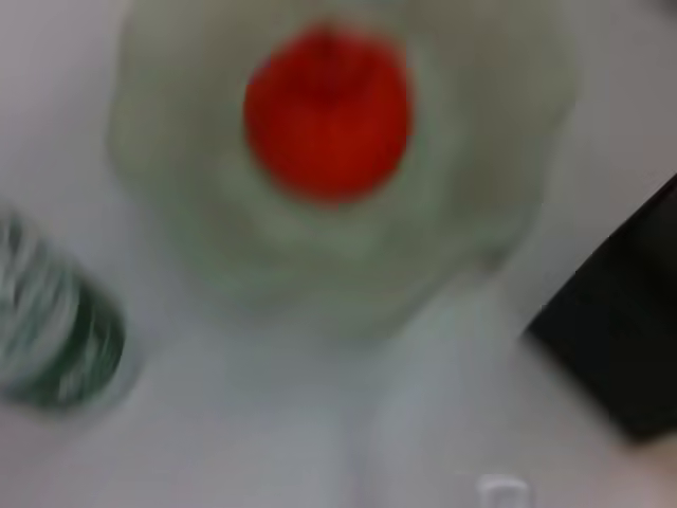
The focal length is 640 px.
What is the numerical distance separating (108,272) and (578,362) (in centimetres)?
22.6

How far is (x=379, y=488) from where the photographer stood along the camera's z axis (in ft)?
0.941

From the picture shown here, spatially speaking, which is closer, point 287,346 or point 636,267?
point 636,267

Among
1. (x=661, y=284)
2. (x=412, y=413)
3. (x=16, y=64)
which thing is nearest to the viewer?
(x=661, y=284)

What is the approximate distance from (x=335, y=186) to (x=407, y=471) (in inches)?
5.38

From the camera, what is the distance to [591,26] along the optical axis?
1.139 ft

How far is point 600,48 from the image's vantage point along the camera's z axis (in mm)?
344

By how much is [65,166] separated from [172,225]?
0.219ft

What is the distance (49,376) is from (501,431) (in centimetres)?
19.2

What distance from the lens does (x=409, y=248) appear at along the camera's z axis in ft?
1.041

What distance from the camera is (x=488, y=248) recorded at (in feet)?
1.040

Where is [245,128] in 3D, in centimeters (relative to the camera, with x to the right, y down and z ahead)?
(-5.0, -6.4, 32.2)

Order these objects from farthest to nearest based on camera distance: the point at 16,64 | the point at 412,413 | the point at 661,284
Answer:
1. the point at 16,64
2. the point at 412,413
3. the point at 661,284

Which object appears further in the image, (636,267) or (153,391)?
(153,391)

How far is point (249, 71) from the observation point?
33.7 centimetres

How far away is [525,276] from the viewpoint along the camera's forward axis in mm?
313

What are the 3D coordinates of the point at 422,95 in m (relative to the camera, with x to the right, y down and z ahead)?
(0.040, -0.083, 0.335)

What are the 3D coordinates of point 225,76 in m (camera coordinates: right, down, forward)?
(-0.061, -0.092, 0.330)

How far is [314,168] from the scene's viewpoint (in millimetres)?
304

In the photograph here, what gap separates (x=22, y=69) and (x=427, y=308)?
0.253 meters

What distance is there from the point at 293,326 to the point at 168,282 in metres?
0.066

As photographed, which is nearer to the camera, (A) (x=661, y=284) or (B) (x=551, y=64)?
(A) (x=661, y=284)

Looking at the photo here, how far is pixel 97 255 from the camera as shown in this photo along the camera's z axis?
0.321m
